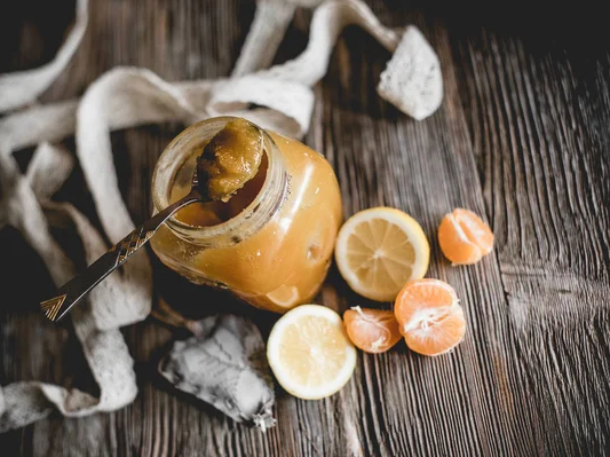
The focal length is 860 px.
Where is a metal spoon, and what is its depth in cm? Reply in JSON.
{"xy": [115, 258], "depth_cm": 44.1}
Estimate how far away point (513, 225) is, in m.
0.526
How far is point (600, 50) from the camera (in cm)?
53.9
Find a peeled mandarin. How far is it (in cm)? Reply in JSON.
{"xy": [429, 316], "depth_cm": 48.8}
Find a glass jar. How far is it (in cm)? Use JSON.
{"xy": [251, 225], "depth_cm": 44.0}
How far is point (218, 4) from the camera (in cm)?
59.6
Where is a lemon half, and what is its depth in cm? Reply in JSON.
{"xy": [310, 352], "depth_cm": 50.0}
